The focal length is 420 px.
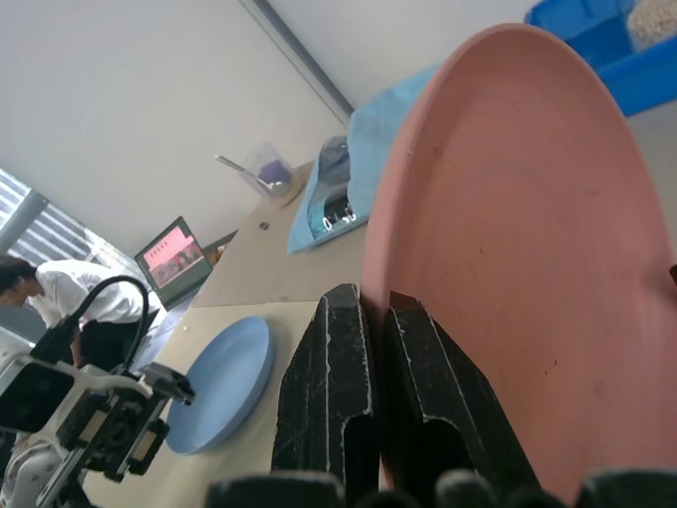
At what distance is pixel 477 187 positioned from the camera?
0.135 m

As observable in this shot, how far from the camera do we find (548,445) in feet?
0.436

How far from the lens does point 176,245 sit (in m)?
1.244

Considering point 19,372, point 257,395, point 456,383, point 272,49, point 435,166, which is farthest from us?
point 272,49

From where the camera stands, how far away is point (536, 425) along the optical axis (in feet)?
0.437

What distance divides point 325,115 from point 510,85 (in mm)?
935

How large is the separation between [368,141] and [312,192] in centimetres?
12.1

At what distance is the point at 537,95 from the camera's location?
14.9cm

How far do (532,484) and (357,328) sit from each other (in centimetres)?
3.3

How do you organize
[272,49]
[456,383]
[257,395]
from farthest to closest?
[272,49] > [257,395] > [456,383]

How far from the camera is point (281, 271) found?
26.29 inches

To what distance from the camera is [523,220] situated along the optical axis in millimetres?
150

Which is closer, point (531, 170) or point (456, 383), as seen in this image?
point (456, 383)

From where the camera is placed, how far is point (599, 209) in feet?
0.581

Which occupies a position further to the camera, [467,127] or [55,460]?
[55,460]

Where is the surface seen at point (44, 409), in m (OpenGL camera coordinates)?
(-0.184, -0.098, -0.264)

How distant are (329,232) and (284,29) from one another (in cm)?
57.1

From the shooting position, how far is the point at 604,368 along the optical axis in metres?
0.159

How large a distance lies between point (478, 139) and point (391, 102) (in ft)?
1.752

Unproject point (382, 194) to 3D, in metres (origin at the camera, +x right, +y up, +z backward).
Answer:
(0.010, 0.013, -0.088)

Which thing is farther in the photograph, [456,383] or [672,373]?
[672,373]

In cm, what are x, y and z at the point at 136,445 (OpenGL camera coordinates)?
(-13.2, -12.8, -27.9)

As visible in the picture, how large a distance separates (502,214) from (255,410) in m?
0.398
